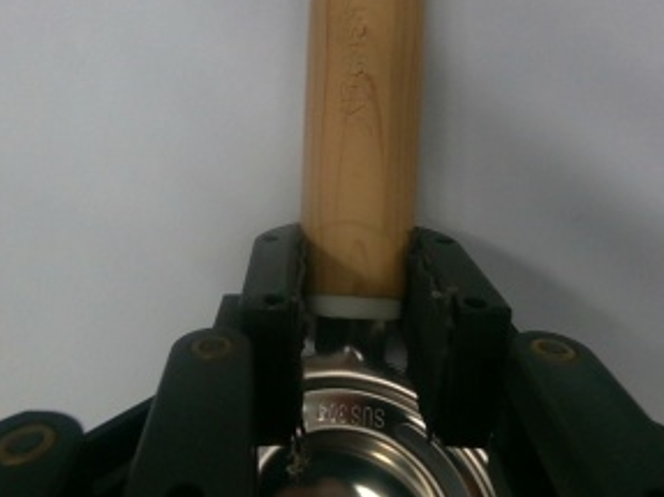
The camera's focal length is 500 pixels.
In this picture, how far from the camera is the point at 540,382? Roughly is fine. ~7 cm
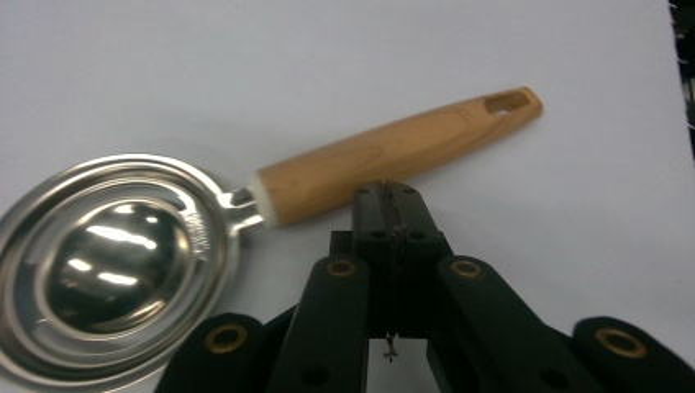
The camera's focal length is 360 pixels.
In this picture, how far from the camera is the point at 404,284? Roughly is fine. ~8 cm
